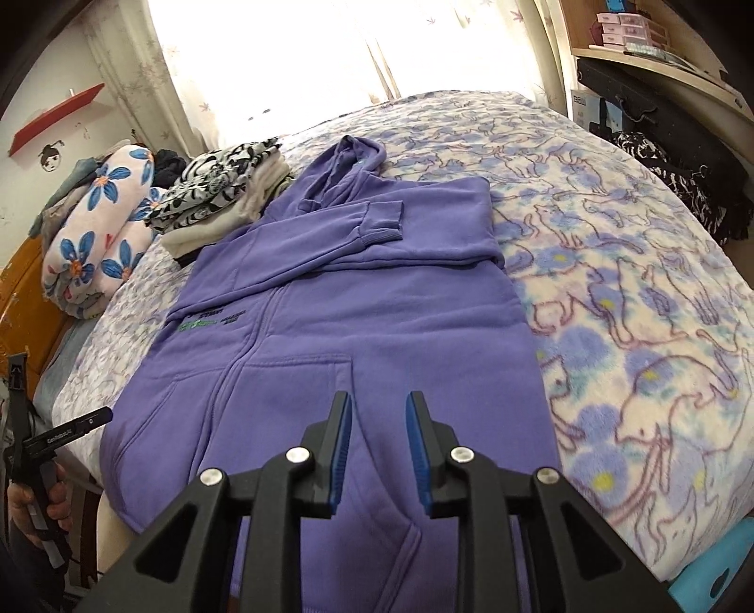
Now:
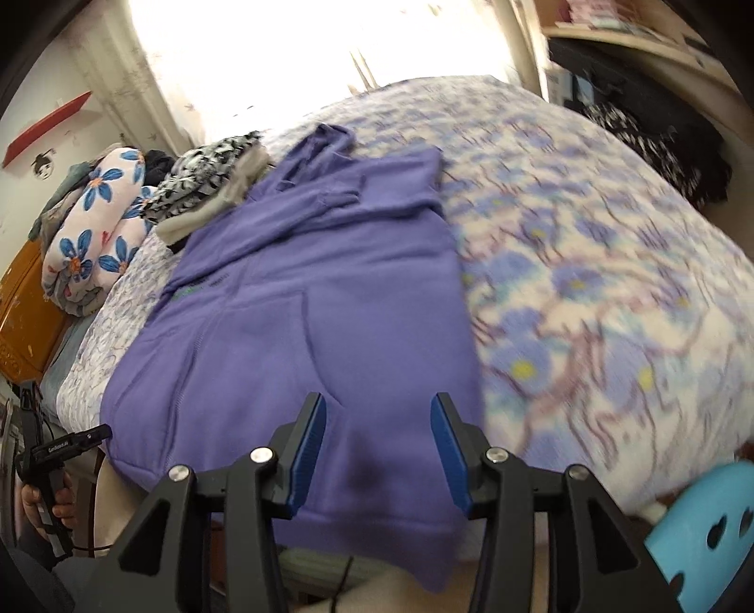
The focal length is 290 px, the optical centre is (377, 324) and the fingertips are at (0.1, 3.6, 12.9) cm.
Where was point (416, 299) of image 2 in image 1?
[492, 390]
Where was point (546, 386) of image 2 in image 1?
[622, 500]
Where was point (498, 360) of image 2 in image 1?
[580, 471]
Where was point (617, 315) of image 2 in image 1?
[683, 413]
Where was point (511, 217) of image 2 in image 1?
[576, 277]
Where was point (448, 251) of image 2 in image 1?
[519, 323]
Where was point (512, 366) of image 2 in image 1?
[593, 478]
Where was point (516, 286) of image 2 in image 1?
[591, 374]
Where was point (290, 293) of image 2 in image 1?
[327, 357]
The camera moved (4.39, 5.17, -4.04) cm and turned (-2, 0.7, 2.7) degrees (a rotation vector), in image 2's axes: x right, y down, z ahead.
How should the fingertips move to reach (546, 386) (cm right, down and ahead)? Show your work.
Match in image 1: (622, 500)
Lens distortion: too large to triangulate
Depth by eye: about 14.0 cm
Right of the camera: about 9.5 cm
Down from the camera: about 3.5 cm
From the fingertips = (right, down, depth) - fingertips = (9.5, 3.5, 14.0) - (0.1, 3.6, 12.9) = (9.4, -0.1, 1.1) cm
Would closing now pinch that exact spot? no
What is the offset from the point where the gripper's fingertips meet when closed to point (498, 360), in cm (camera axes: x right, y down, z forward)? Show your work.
Match in image 1: (580, 471)
Lens distortion: too large to triangulate
Depth by eye: about 16.5 cm
Right of the camera: about 7.4 cm
Down from the camera: about 2.2 cm
From the fingertips = (right, down, depth) - fingertips = (7.4, 2.2, 16.5) - (0.1, 3.6, 12.9) = (7.3, -1.4, 3.6) cm
Would closing now pinch that exact spot? no
